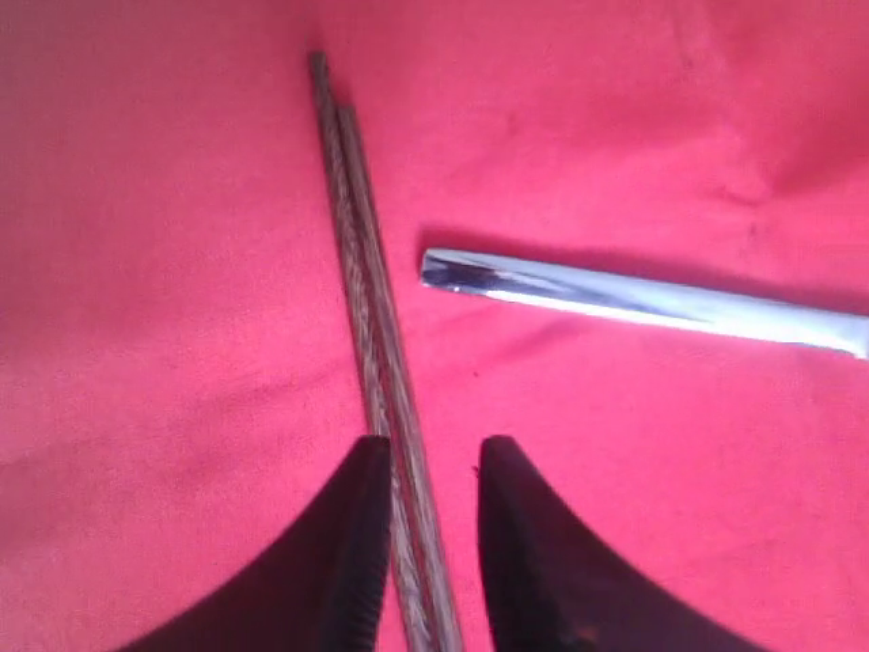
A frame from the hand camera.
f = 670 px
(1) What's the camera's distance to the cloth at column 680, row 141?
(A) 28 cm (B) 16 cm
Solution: (B) 16 cm
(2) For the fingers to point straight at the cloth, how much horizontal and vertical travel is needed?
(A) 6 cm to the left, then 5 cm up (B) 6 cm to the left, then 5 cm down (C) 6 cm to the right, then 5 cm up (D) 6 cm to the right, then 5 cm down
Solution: (C) 6 cm to the right, then 5 cm up
